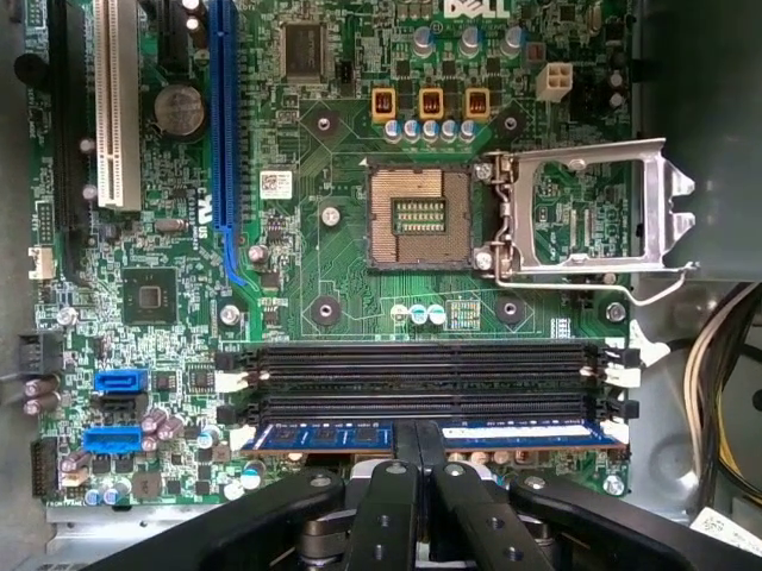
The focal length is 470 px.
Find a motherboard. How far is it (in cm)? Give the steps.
Pixel: (287, 255)
Endpoints: (30, 253), (631, 246)
Apparent span = √((631 - 30)² + (253 - 246)²) = 601 px
True span ≈ 24.3 cm
Distance = focal length · true span / apparent span = 470 · 24.3 / 601 = 19.0 cm
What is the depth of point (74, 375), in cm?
19.3
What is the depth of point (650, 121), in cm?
19.1
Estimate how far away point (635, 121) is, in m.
0.197
